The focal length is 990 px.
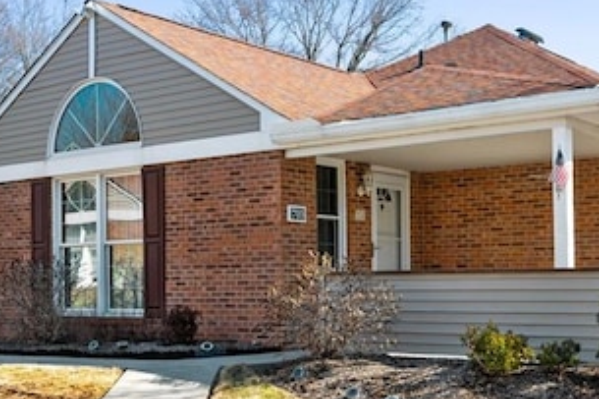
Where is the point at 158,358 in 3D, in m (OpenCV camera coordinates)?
(-1.75, 1.97, 12.40)

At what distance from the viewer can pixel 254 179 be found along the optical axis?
1309 cm

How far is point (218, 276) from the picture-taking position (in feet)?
44.1

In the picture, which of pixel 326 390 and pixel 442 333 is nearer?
pixel 326 390

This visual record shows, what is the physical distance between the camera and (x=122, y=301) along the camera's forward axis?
48.4 feet

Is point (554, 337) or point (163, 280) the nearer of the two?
point (554, 337)

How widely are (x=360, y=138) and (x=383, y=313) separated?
94.5 inches

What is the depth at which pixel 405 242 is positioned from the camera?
15.6 metres

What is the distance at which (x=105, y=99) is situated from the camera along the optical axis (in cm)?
1498

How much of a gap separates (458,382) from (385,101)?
4.79 metres

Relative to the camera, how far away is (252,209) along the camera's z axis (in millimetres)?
13076

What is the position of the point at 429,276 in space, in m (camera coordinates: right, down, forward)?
(1.53, 0.90, 11.66)

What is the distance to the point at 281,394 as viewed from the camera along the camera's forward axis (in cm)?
954

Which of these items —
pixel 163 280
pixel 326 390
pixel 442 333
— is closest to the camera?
pixel 326 390

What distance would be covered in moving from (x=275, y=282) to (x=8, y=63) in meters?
32.2

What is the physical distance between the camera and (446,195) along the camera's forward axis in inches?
612

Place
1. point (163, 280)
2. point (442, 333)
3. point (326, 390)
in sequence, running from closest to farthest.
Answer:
point (326, 390)
point (442, 333)
point (163, 280)

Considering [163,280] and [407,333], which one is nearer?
[407,333]

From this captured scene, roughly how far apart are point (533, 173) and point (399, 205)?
2141 millimetres

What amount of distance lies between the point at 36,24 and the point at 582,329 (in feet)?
120

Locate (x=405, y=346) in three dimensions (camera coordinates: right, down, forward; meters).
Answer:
(1.27, 1.77, 11.87)

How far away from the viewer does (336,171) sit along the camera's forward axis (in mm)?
13933

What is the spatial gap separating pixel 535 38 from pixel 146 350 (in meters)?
9.85
